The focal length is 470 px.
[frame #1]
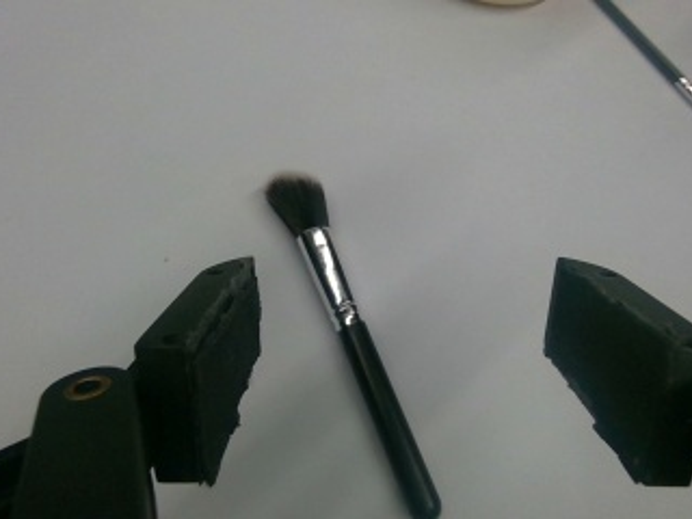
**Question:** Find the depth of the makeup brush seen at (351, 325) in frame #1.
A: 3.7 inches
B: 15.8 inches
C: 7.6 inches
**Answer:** C

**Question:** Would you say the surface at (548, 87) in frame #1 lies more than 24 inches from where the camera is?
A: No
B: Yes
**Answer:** A

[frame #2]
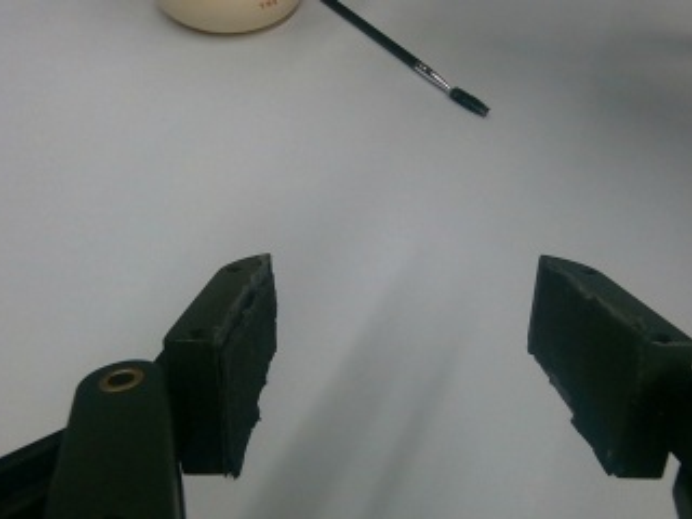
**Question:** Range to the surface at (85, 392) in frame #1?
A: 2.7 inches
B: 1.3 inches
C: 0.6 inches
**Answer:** A

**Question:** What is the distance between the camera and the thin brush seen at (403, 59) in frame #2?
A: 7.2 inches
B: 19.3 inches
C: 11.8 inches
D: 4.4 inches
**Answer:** C

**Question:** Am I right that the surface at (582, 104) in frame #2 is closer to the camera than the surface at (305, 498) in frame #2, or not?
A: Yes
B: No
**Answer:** B

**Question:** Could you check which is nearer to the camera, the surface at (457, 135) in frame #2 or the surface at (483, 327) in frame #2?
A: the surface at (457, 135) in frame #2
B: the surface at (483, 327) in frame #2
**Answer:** B

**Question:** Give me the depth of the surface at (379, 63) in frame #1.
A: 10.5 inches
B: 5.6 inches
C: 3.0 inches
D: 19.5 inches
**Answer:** A

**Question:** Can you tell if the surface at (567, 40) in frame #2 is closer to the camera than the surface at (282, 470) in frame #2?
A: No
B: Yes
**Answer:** A

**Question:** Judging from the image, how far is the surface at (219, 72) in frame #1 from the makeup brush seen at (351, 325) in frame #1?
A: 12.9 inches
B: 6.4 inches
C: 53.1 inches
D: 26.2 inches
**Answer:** B

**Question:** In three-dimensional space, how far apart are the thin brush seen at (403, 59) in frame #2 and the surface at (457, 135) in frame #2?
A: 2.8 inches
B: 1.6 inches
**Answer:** A

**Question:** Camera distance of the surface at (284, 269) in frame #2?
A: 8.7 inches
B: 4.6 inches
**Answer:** A

